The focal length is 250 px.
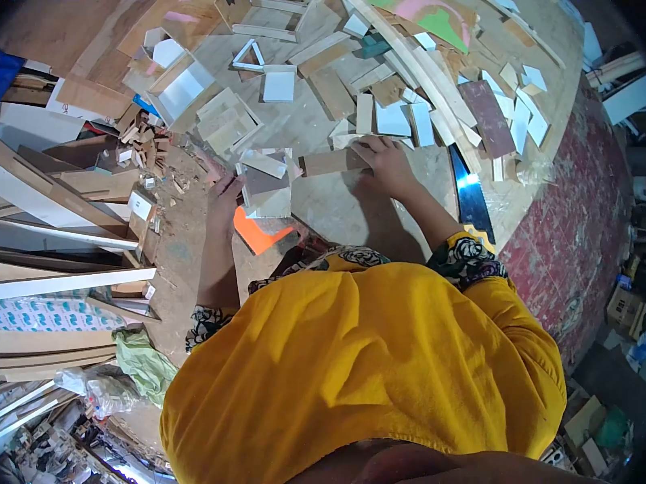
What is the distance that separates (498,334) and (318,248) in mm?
482

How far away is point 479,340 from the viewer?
193mm

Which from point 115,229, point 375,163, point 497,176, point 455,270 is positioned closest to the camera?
point 455,270

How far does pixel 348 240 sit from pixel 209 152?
14.84 inches

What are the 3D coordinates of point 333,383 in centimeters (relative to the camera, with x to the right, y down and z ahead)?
(0.9, 11.3, 17.6)

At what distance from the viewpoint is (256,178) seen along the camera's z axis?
1.562ft

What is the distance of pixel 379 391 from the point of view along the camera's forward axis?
0.532 ft

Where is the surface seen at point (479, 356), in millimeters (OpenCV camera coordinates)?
(146, 104, 178)

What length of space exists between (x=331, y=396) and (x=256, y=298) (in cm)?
16.3

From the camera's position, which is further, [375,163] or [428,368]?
[375,163]

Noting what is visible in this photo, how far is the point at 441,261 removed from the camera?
0.388m

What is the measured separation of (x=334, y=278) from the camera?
0.299m

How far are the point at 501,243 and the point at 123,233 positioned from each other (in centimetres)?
187.0

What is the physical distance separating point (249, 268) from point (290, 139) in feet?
3.131

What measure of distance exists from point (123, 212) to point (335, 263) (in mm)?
1459

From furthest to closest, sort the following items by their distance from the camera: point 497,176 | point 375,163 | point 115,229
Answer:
point 115,229
point 497,176
point 375,163

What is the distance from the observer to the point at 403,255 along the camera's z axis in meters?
0.552

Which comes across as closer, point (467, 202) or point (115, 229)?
point (467, 202)

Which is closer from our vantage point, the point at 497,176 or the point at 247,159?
the point at 247,159

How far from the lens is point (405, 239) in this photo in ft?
1.784

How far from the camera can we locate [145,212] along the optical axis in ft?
3.764

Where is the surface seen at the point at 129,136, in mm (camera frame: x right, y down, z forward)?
(-1002, -568, 917)

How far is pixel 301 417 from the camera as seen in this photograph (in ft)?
0.511
